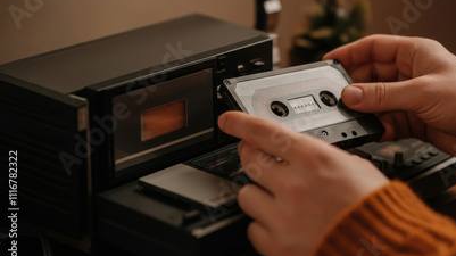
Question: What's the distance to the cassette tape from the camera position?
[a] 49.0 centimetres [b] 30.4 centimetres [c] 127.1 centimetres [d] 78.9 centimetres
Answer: [d]

